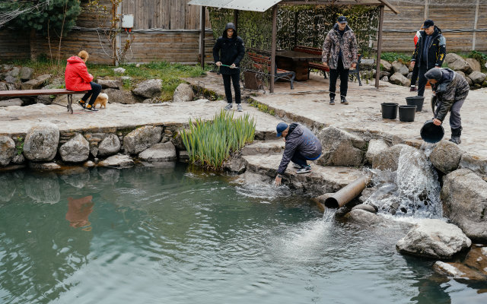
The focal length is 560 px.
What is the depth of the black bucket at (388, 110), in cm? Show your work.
Edges: (381, 111), (397, 111)
True size ≈ 29.4 cm
Apparent size = 397 - 381 = 16 px
Depth = focal length * true size / apparent size = 560 * 29.4 / 16 = 1029.0 cm
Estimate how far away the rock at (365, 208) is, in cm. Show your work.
Edges: (352, 208), (377, 211)
True size ≈ 35.5 cm
Apparent size = sqrt((377 - 352)^2 + (211 - 208)^2) = 25 px
Depth = focal length * true size / apparent size = 560 * 35.5 / 25 = 795.2 cm
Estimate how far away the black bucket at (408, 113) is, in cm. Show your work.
Edges: (398, 113), (415, 113)
True size ≈ 30.3 cm
Apparent size = 415 - 398 = 17 px
Depth = focal length * true size / apparent size = 560 * 30.3 / 17 = 998.1 cm
